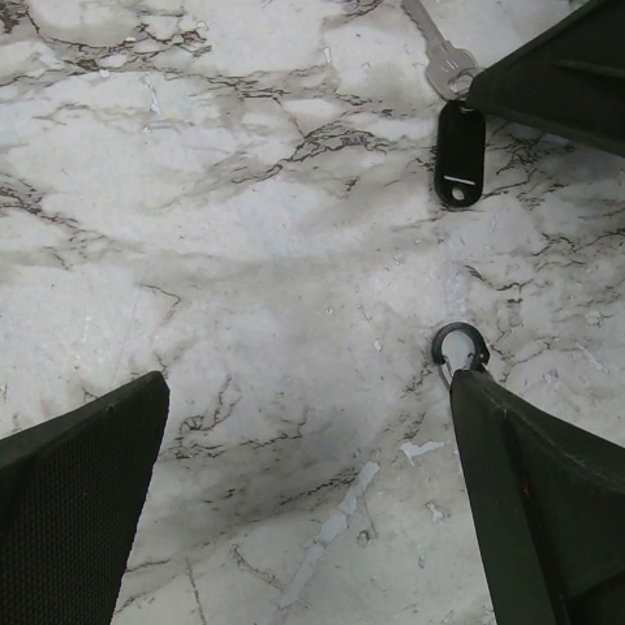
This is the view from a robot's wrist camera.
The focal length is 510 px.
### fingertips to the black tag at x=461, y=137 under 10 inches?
yes

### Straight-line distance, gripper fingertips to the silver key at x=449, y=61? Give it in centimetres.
around 16.2 centimetres

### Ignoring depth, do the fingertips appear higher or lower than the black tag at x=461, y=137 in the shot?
lower

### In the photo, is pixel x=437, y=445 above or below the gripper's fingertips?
below

